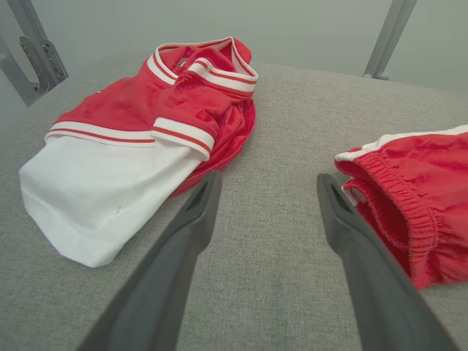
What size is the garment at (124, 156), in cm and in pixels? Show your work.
Real span ≈ 27.5 cm
Endpoints: (39, 226), (250, 53)
Apparent span = √((250 − 39)² + (226 − 53)²) = 273 px
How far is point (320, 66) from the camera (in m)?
0.679
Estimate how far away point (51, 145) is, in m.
0.183
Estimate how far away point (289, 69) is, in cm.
38.3
